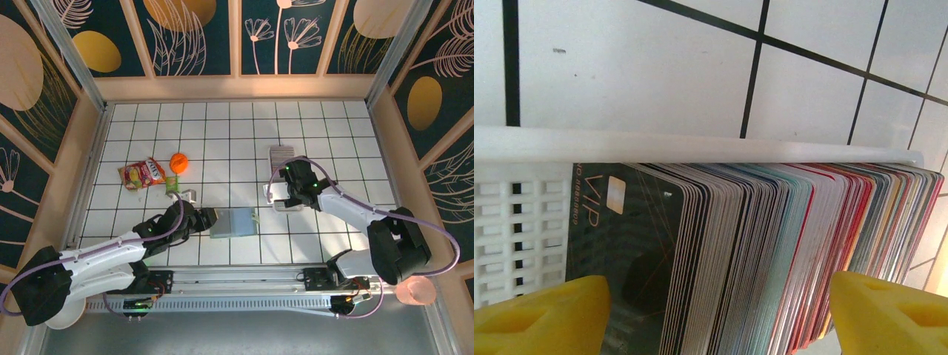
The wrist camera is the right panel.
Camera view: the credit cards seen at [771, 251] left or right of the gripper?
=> Right.
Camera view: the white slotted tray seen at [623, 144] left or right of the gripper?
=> Left.
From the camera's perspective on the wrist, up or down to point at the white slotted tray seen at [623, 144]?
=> Up.
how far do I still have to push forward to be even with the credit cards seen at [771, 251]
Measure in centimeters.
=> Approximately 1.1 cm.
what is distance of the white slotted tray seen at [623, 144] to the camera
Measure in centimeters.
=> Approximately 7.7 cm.
